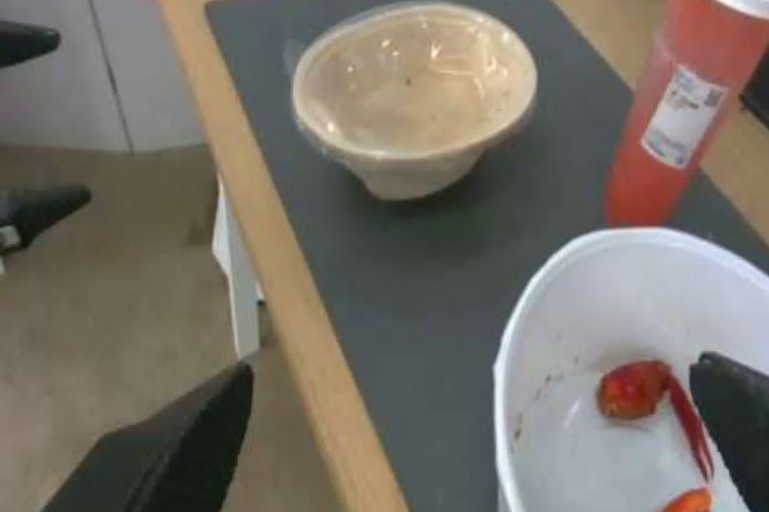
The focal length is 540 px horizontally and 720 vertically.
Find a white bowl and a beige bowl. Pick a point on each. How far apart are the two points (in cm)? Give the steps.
White bowl: at (621, 297), depth: about 36.9 cm
Beige bowl: at (409, 90), depth: about 49.9 cm
Difference in the image plane: about 21.1 cm
Depth difference = 49.9 - 36.9 = 13.0 cm
Distance = sqrt(difference in the image plane^2 + depth difference^2) = sqrt(21.1^2 + 13.0^2) = 24.8 cm
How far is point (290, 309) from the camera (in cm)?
40.8
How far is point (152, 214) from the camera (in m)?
1.457
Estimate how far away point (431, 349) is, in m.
0.398
